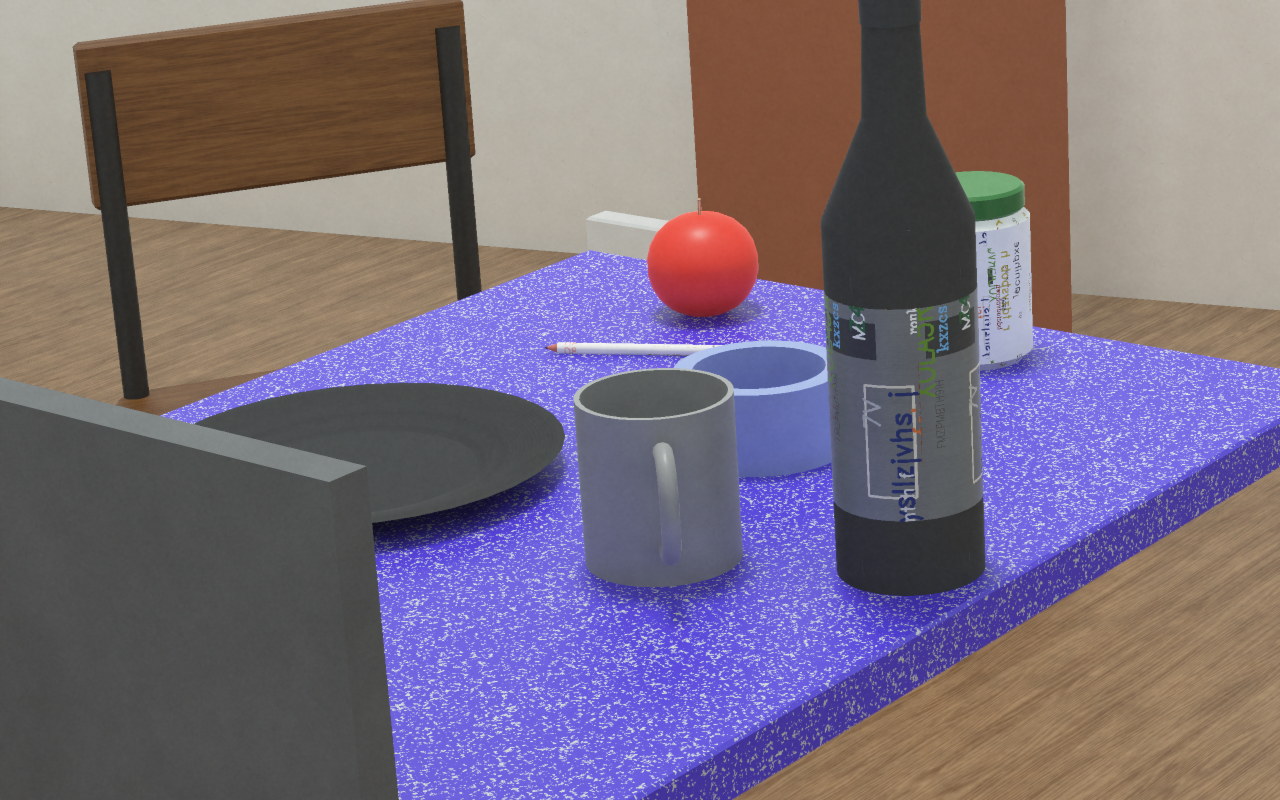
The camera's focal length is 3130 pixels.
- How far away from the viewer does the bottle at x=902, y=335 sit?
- 1.52 m
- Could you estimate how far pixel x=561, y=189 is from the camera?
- 5.48 m
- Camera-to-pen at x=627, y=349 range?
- 1.96 m
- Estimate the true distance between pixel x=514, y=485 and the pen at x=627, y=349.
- 0.28 m
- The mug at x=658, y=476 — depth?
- 1.55 m
